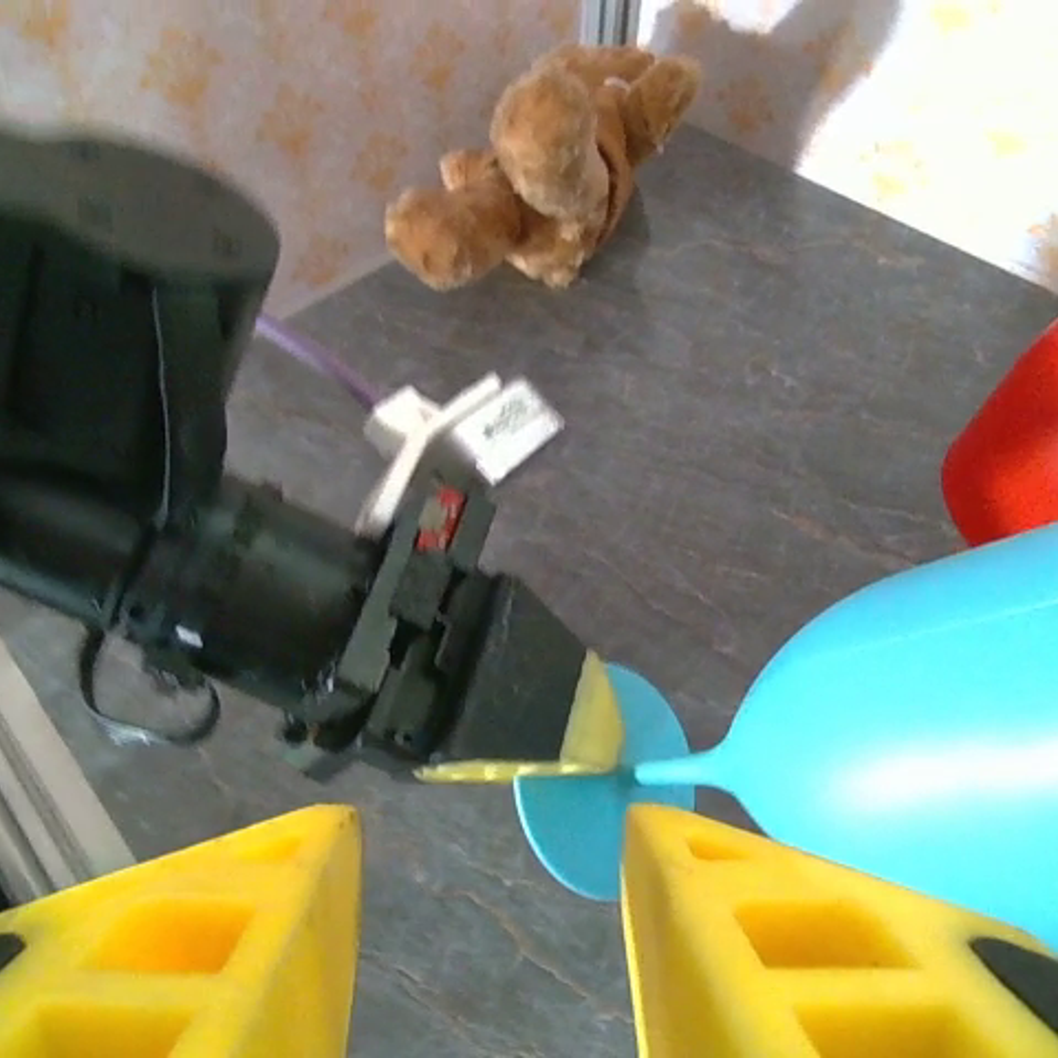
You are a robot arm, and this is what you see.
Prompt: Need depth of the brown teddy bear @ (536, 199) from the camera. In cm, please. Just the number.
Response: 54.5

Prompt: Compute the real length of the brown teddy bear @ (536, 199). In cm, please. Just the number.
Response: 23.3

